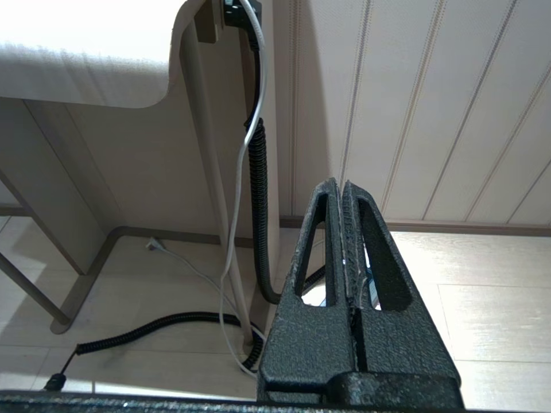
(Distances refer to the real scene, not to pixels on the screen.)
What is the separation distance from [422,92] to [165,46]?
2.022ft

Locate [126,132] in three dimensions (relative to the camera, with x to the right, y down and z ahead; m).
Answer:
(-0.309, -0.155, 0.812)

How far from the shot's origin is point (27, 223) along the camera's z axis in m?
1.10

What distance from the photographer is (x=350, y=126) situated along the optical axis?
82.1cm

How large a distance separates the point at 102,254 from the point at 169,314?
0.893ft

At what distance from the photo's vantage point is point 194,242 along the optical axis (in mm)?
1066

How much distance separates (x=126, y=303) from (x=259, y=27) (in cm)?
78.3

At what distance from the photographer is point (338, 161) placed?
902mm

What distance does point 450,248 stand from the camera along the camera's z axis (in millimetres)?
1015

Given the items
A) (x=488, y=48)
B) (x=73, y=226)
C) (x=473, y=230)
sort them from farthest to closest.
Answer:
(x=473, y=230) → (x=73, y=226) → (x=488, y=48)

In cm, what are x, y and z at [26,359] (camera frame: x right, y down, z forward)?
(-54.0, 33.6, 86.1)

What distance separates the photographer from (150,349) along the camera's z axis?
866mm

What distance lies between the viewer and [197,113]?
392mm

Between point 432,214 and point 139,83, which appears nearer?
point 139,83

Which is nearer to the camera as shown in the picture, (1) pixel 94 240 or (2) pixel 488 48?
(2) pixel 488 48

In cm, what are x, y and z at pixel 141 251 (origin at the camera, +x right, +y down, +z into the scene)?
(-36.1, 12.2, 105.0)

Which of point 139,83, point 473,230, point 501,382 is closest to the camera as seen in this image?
point 139,83

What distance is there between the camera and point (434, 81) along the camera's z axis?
71.8cm

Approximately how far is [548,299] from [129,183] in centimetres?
111.5

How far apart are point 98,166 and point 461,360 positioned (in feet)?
3.13

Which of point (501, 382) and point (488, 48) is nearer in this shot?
point (488, 48)

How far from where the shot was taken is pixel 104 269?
1.01 metres

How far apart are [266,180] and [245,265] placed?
0.49 meters
